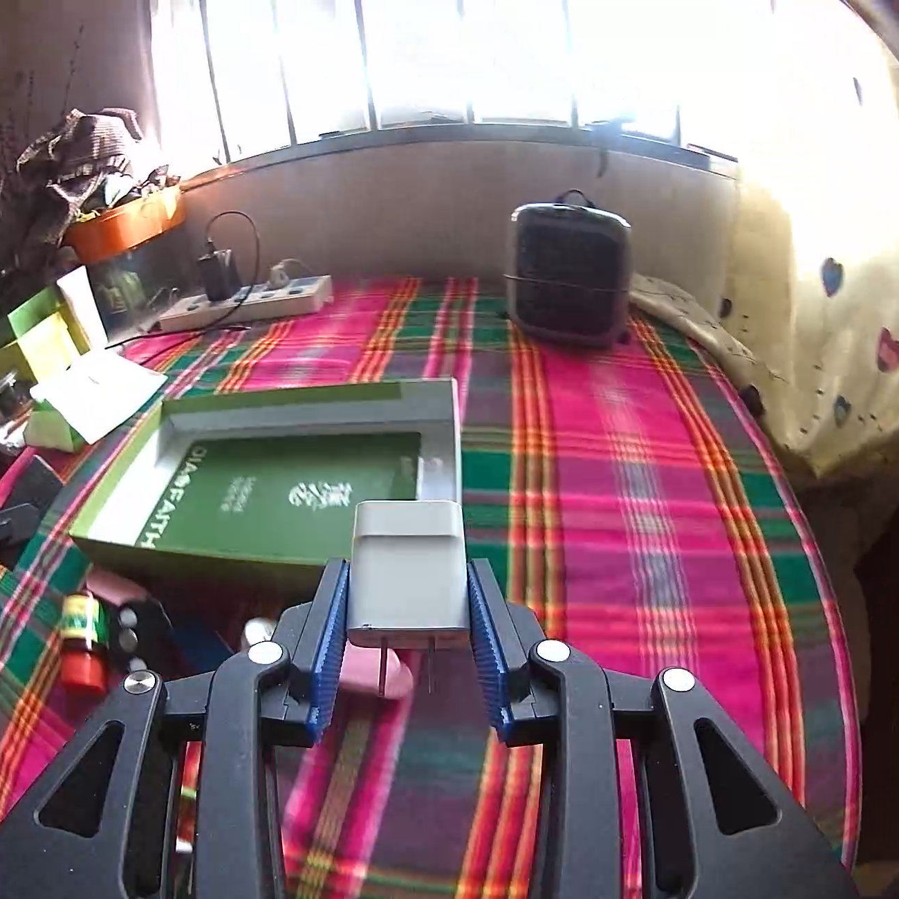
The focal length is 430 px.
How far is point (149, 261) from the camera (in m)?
0.59
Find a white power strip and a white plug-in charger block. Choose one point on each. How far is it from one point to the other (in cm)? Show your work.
White power strip: pixel (303, 294), depth ≈ 48.3 cm
White plug-in charger block: pixel (407, 569), depth ≈ 10.9 cm
Difference across the image ≈ 26.5 cm
Depth difference = 48.3 - 10.9 = 37.4 cm
Total distance = sqrt(difference across the image^2 + depth difference^2) = sqrt(26.5^2 + 37.4^2) = 45.8 cm
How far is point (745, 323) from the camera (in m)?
0.41
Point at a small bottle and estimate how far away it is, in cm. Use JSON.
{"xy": [81, 616], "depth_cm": 17.4}
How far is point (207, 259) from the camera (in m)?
0.48
